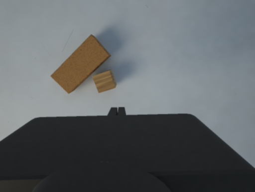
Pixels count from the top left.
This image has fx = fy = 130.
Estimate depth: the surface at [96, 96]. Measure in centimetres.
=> 23.9 cm
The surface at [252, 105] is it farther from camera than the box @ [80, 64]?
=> yes
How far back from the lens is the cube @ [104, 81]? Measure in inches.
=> 7.9 in
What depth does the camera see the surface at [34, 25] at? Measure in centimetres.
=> 20.6 cm
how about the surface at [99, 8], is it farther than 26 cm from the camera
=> no
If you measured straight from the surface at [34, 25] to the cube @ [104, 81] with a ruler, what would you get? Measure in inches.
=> 5.8 in
